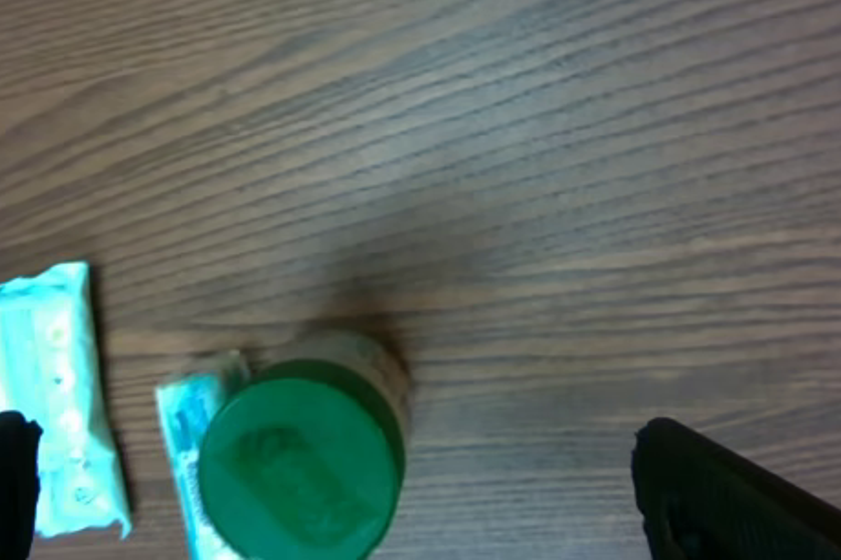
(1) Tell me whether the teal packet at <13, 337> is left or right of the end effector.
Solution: left
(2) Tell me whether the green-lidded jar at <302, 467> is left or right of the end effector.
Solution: left
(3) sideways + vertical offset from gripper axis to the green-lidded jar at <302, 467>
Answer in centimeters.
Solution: 1.6 left, 7.4 down
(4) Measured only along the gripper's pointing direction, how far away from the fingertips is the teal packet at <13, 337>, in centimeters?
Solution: 14.6
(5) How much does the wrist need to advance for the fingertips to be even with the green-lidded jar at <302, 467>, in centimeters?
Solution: 6.5
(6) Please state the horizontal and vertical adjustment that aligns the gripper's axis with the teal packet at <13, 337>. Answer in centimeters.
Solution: 15.2 left, 8.3 down
